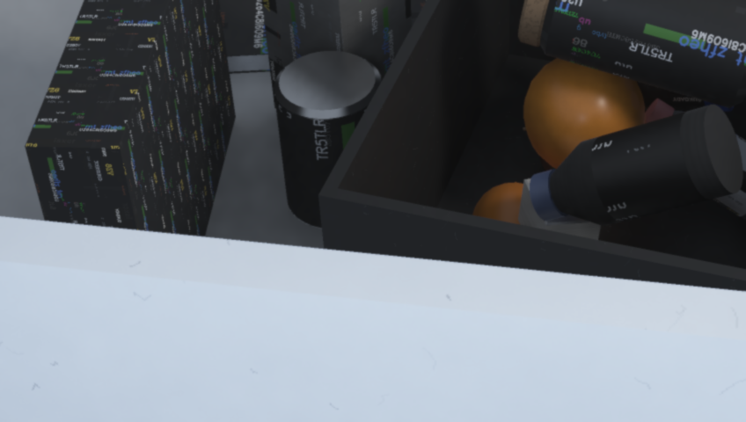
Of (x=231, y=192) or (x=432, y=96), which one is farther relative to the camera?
(x=231, y=192)

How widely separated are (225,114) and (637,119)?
0.319 meters

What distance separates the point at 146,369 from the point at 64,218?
421mm

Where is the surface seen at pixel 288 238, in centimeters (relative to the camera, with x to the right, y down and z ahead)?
(-6.0, 2.0, 110.4)

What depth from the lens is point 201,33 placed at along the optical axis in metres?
1.077

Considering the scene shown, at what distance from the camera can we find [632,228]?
1089 mm

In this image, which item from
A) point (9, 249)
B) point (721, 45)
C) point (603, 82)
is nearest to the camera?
point (9, 249)

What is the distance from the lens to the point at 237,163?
3.832 feet

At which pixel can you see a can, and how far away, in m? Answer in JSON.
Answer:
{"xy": [318, 120], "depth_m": 1.035}

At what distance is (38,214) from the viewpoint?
1136 millimetres

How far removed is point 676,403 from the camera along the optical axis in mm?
477

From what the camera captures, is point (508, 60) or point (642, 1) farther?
point (508, 60)

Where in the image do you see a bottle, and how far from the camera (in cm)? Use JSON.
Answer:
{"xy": [643, 170], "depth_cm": 89.8}

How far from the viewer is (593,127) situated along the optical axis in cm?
101.0

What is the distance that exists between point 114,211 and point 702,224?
1.383ft

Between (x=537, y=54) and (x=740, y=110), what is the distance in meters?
0.166

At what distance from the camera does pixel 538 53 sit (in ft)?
4.050

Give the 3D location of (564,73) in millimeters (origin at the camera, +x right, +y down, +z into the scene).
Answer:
(126, -91, 1022)

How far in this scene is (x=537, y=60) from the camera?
48.72 inches
